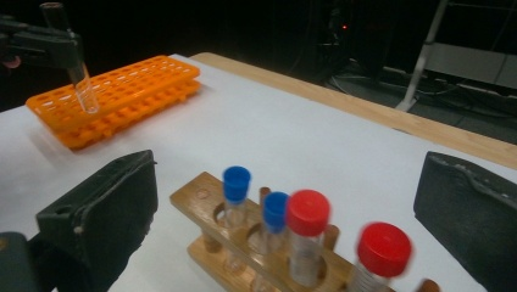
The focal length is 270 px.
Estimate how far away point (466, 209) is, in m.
0.068
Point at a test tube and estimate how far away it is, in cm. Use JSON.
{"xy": [76, 69], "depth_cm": 23.3}
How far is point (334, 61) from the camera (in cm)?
196.3
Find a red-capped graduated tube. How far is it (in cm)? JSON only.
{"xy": [307, 215], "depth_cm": 11.7}
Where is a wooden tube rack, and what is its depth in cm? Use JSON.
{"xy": [198, 198], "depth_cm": 18.7}
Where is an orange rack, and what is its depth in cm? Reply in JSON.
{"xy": [143, 88], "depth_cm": 42.0}
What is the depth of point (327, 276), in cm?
14.2
